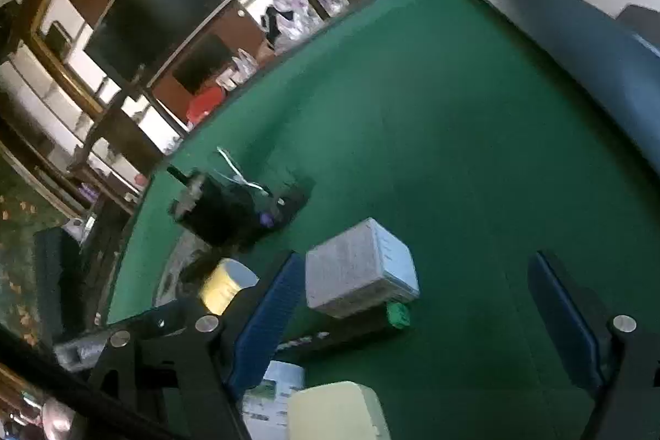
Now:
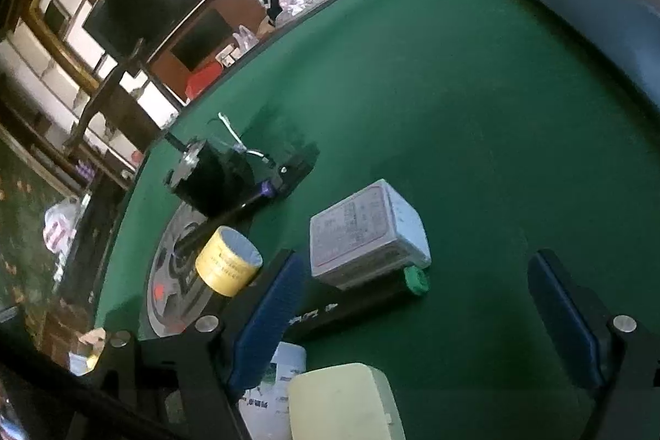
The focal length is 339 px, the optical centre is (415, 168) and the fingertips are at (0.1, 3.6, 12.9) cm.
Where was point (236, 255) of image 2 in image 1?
[239, 285]
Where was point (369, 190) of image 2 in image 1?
[360, 229]
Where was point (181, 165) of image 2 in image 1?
[184, 196]
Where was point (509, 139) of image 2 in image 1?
[496, 174]
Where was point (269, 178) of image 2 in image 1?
[268, 210]
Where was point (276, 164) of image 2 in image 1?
[274, 196]
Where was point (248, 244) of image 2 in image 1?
[251, 274]
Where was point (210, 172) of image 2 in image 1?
[212, 204]
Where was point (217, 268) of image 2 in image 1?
[222, 298]
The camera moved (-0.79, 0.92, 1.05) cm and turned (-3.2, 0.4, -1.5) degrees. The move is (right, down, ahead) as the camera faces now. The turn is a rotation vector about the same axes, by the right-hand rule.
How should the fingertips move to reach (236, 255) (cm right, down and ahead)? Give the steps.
Match in image 1: (239, 285)
Lens distortion: too large to triangulate
Estimated depth ≈ 19.1 cm
Right of the camera ≈ -11.5 cm
Down from the camera ≈ 5.5 cm
Offset = (right, down, depth) − fingertips = (-11.5, 5.5, 19.1) − (0.1, 3.6, 12.9) = (-11.6, 1.9, 6.2) cm
Would closing now pinch that exact spot? no
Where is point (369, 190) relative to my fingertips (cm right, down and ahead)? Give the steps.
Match in image 1: (360, 229)
Lens distortion: small
Without the rotation = (360, 229) rotated by (3.2, -0.4, 1.5) degrees = (357, 208)
Disparity in y = 208 − 190 = 18 px
Pixels from centre = 208 − 168 = 40 px
Depth = (focal length × move down − pixels from centre × move ahead) ÷ disparity = (339 × 0.92 − 40 × 1.05) ÷ 18 = (311.88 − 42) ÷ 18 = 269.88 ÷ 18 = 15.0 cm
Right of the camera = (x − centre x) × depth ÷ focal length = (369 − 415) × 15.0 ÷ 339 = -2.0 cm
Down from the camera = (y − centre y) × depth ÷ focal length = (190 − 168) × 15.0 ÷ 339 = 1.0 cm
Offset = (right, down, depth) − fingertips = (-2.0, 1.0, 15.0) − (0.1, 3.6, 12.9) = (-2.1, -2.6, 2.1) cm
Would closing now pinch that exact spot? no
